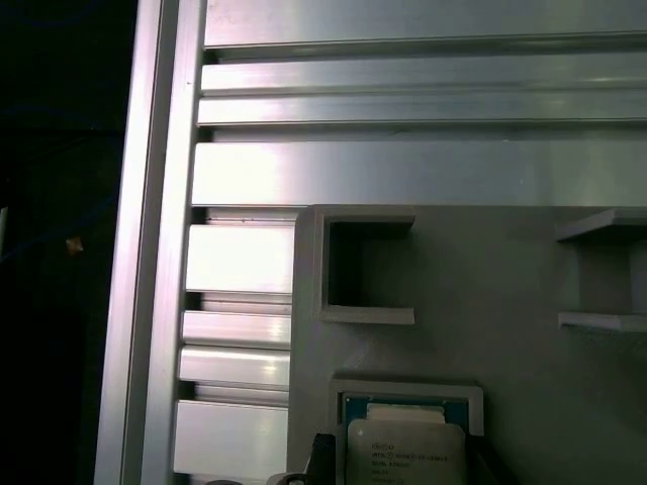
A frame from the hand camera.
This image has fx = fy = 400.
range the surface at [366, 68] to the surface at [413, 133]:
4 cm
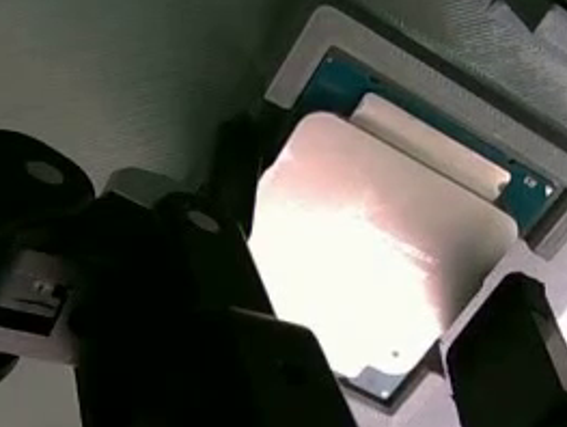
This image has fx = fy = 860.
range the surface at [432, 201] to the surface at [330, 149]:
2 cm
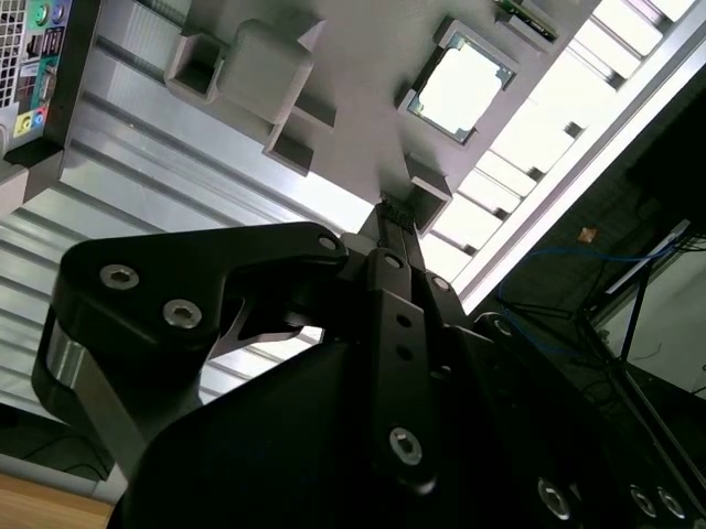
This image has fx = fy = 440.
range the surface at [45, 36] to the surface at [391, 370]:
30 cm
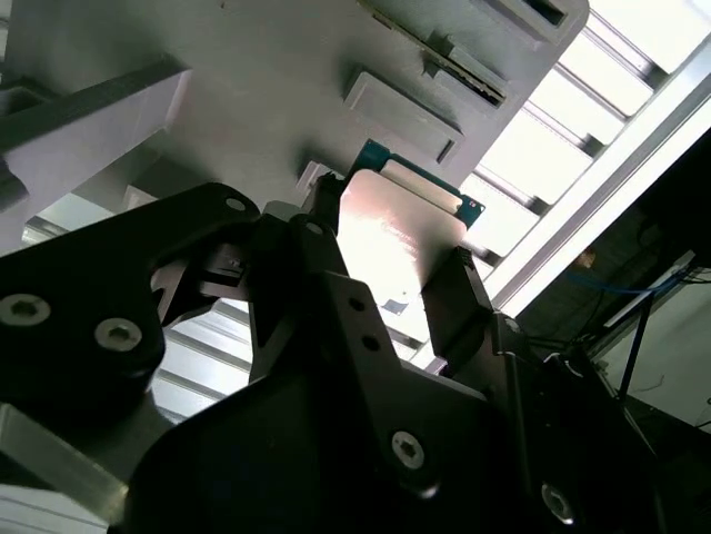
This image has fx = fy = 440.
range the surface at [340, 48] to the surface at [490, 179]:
10 cm
